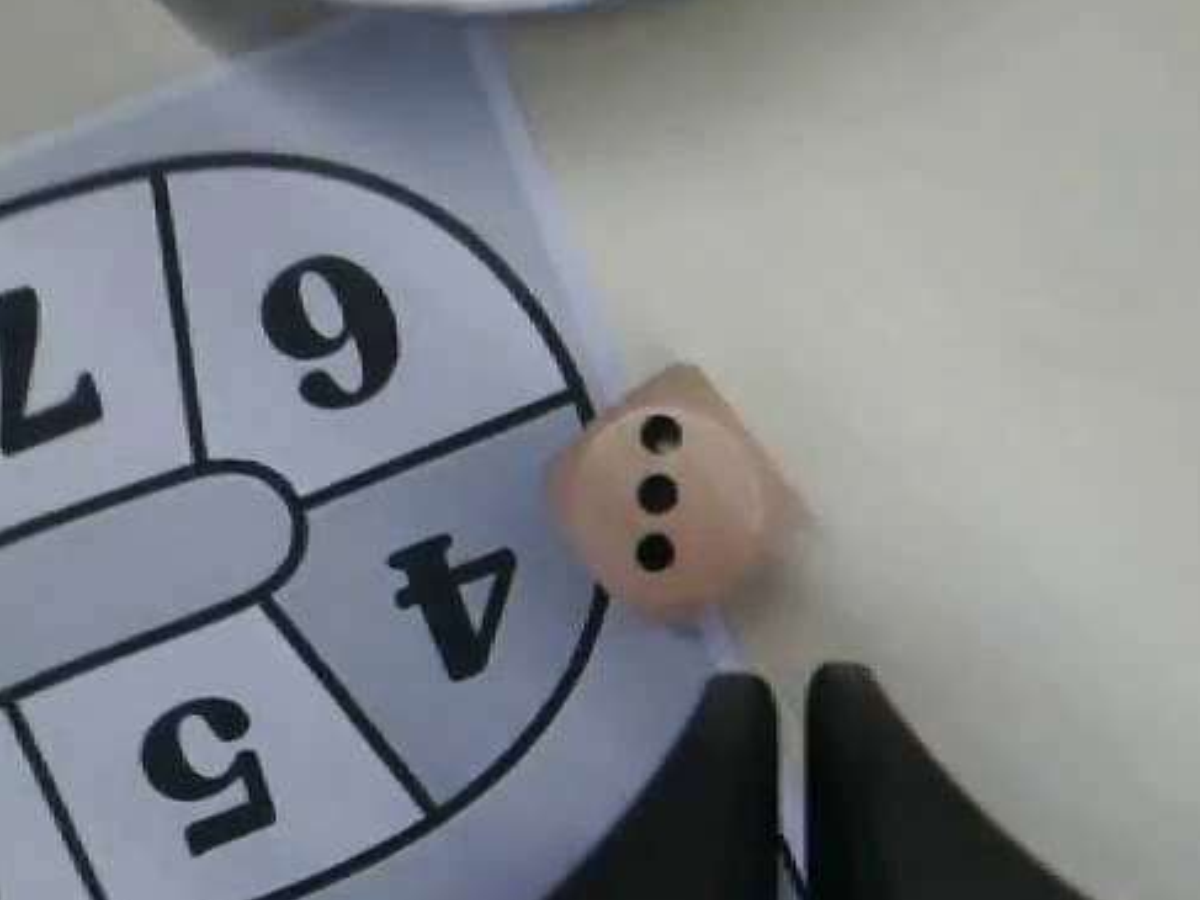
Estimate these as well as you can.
* **the die located at x=676, y=506 - width:** 28 mm
* **the die located at x=676, y=506 depth from viewpoint:** 165 mm
